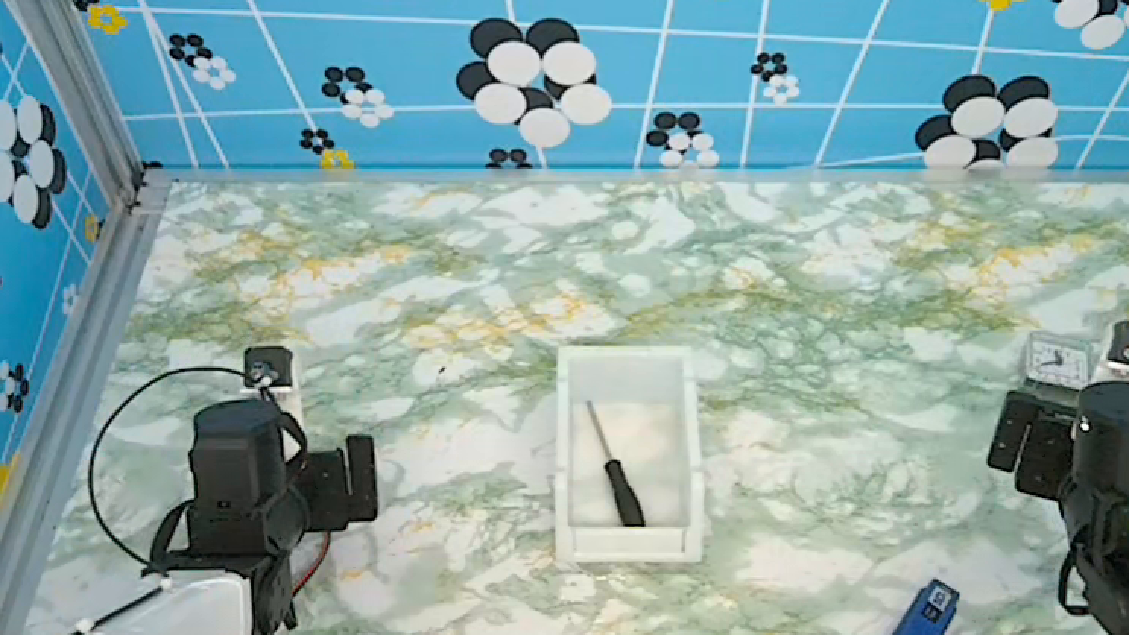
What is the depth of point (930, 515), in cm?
97.1
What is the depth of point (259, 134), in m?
1.24
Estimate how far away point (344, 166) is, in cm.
126.2
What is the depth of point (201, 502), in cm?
71.8
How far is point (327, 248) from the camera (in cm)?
116.4
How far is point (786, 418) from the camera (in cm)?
103.5
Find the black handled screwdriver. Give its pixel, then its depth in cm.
(631, 508), 96.1 cm
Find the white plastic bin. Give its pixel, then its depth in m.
(645, 398), 1.063 m
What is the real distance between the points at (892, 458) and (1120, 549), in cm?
32.6
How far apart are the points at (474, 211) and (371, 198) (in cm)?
11.7
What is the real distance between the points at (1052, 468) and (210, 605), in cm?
58.3
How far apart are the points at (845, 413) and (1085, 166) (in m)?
0.46
